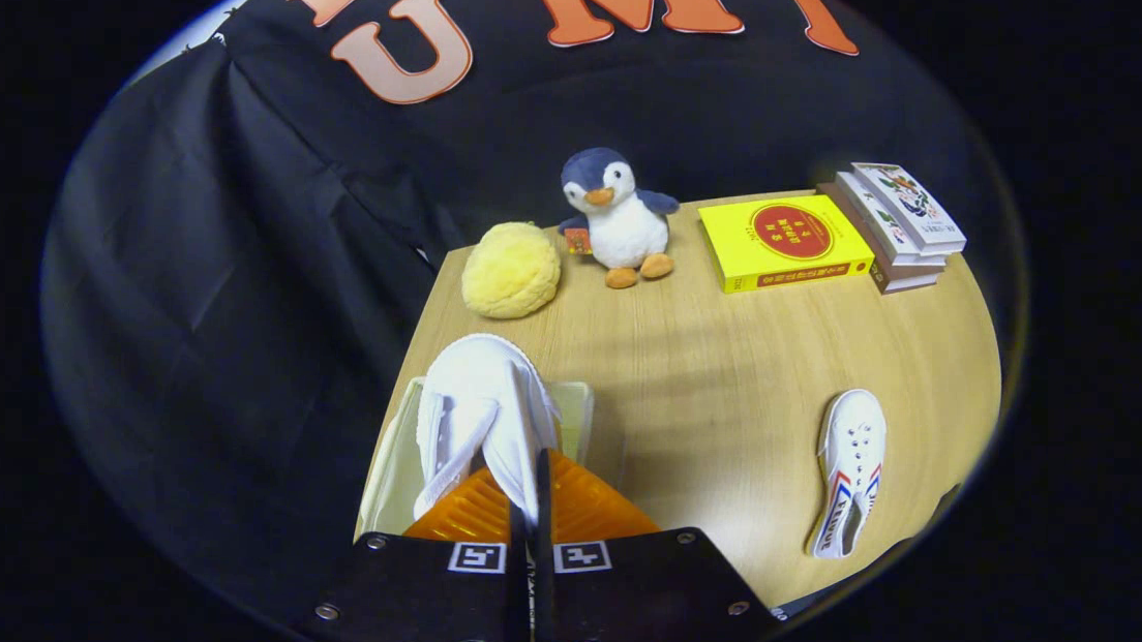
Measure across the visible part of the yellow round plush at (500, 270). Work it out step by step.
True span ≈ 14.1 cm
Edges: (463, 270), (561, 270)
Span in pixels = 561 - 463 = 98 px
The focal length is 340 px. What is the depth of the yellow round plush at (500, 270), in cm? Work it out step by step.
Distance = focal length × true span / span in pixels = 340 × 14.1 / 98 = 48.9 cm
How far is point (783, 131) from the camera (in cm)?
39.9
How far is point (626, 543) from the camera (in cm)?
6.4
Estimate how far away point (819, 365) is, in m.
0.294
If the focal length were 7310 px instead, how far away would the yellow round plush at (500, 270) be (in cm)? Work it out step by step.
Distance = focal length × true span / span in pixels = 7310 × 14.1 / 98 = 1051.7 cm
